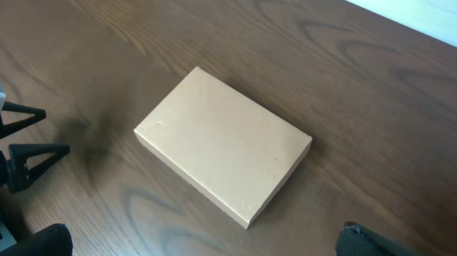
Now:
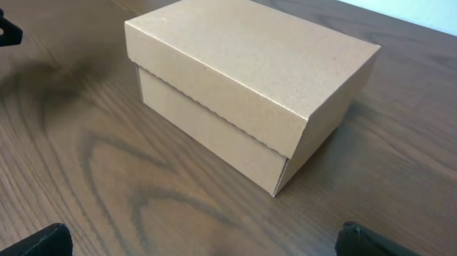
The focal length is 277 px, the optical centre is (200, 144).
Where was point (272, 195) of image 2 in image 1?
[245, 228]
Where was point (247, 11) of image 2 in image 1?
[220, 102]
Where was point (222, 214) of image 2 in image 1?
[214, 244]
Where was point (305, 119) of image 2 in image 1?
[247, 221]
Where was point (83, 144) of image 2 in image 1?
[123, 197]
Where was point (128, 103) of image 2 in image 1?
[146, 156]
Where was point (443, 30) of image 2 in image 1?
[417, 29]
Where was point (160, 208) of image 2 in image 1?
[177, 242]
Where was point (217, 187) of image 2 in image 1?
[211, 224]
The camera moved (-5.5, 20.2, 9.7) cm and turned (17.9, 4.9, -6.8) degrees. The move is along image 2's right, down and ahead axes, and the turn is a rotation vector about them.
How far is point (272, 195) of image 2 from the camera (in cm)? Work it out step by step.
In image 1: (245, 228)
Lens distortion: small
Without the rotation = (245, 228) rotated by (-17.9, -4.9, 6.8) degrees = (209, 339)
Disparity in y = 339 - 195 = 144 px
Pixels from centre = 339 - 144 = 195 px
Depth = (focal length · move down - pixels from centre · move ahead) / disparity = (277 · 20.2 - 195 · 9.7) / 144 = (5595.4 - 1891.5) / 144 = 3703.9 / 144 = 25.7 cm
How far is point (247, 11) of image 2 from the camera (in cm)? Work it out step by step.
In image 1: (220, 102)
Lens distortion: small
Without the rotation = (220, 102) rotated by (-17.9, -4.9, 6.8) degrees = (196, 190)
Disparity in y = 190 - 11 = 179 px
Pixels from centre = 190 - 144 = 46 px
Depth = (focal length · move down - pixels from centre · move ahead) / disparity = (277 · 20.2 - 46 · 9.7) / 179 = (5595.4 - 446.2) / 179 = 5149.2 / 179 = 28.8 cm
